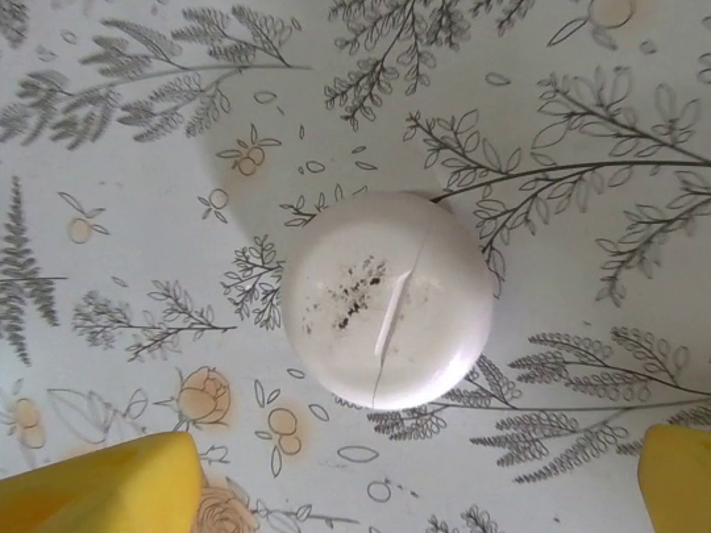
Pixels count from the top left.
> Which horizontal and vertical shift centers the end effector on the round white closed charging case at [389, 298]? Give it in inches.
0.2 inches to the left, 0.7 inches up.
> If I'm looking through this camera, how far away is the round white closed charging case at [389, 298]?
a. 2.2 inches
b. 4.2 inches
b. 4.2 inches
